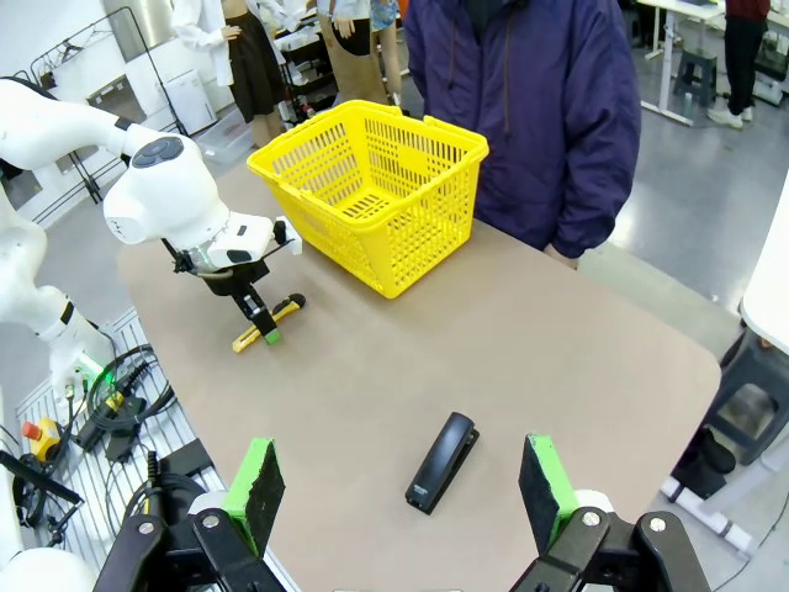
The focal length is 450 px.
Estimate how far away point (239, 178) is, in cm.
109.4
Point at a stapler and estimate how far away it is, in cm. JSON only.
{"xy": [444, 460], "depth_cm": 47.1}
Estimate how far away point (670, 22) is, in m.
2.10
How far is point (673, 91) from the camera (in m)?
2.83
